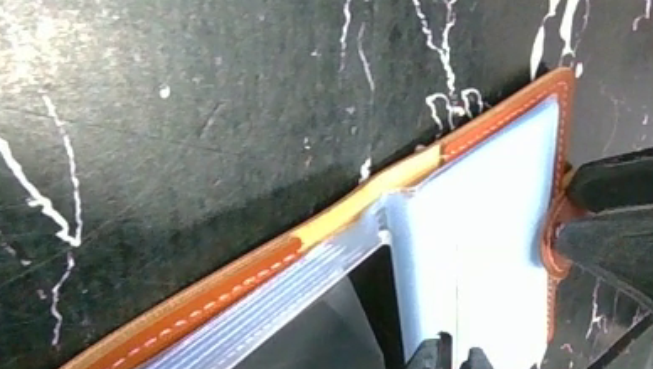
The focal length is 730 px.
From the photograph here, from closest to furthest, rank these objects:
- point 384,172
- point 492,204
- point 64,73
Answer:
point 64,73
point 384,172
point 492,204

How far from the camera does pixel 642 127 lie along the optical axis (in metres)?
0.262

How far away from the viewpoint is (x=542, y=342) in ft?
0.787

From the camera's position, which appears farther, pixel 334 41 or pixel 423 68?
pixel 423 68

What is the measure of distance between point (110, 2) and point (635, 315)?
11.90 inches

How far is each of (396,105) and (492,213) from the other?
0.048 metres

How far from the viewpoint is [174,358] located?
127mm

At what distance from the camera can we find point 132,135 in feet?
0.391

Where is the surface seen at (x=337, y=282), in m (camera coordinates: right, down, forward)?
(0.003, 0.020, 0.150)

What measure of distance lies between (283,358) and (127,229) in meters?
0.040

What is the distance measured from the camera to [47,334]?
11.9 centimetres

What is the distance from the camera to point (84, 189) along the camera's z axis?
11.7cm

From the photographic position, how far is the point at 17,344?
0.382 feet

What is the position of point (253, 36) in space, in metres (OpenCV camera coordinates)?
(-0.011, -0.024, 0.129)

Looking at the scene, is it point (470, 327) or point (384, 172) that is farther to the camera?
point (470, 327)

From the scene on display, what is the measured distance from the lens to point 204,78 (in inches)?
4.92

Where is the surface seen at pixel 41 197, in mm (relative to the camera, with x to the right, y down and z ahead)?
(-40, 2, 113)

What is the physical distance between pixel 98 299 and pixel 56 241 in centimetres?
1.3

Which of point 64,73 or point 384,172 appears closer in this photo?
point 64,73

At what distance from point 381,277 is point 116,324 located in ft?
0.193

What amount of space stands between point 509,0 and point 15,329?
0.126 m

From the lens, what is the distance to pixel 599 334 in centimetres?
30.4

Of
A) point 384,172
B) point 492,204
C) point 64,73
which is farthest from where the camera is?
point 492,204
